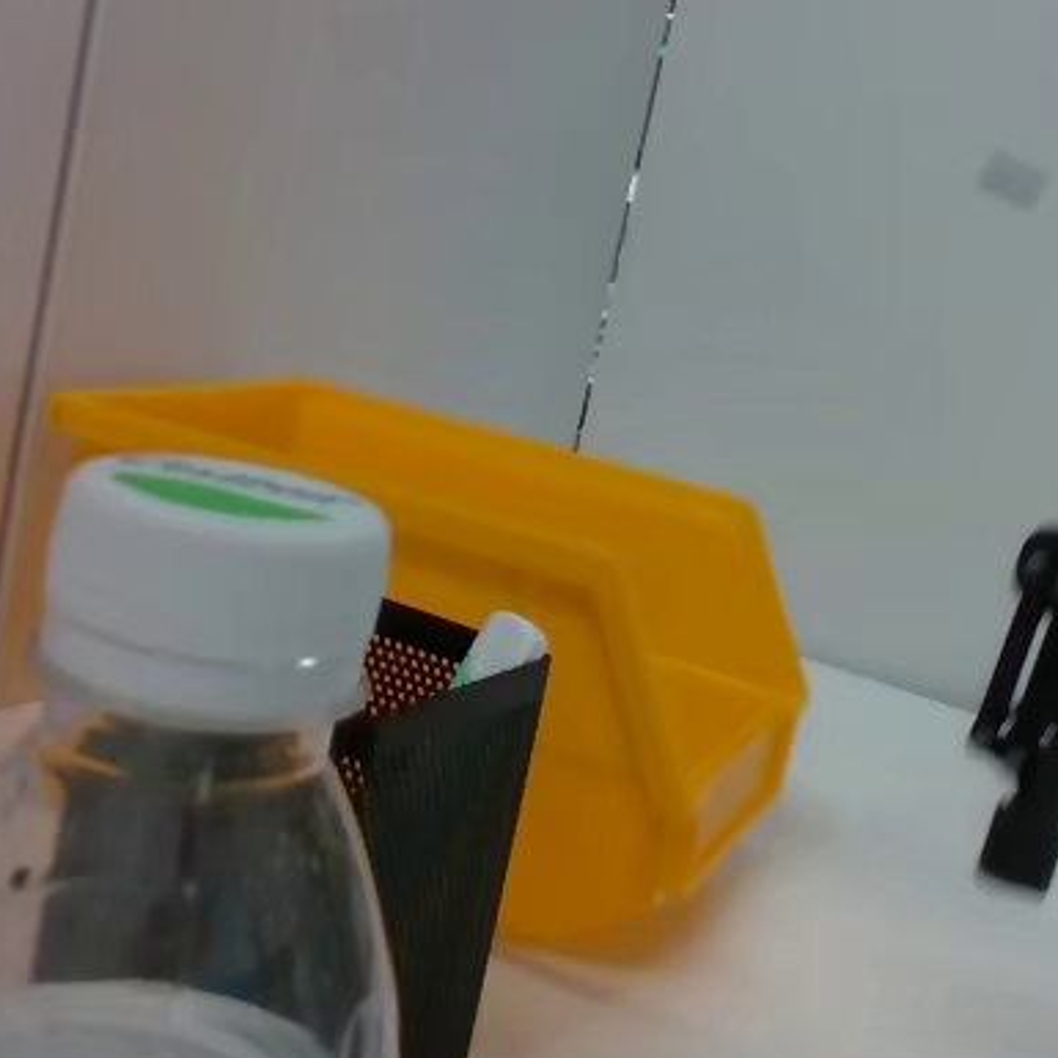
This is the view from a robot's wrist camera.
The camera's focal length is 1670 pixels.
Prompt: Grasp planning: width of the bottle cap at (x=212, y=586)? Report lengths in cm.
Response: Approximately 3.1 cm

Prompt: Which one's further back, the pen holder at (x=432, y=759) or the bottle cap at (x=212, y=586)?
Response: The pen holder

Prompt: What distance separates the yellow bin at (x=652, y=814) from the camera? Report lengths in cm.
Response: Approximately 44.8 cm

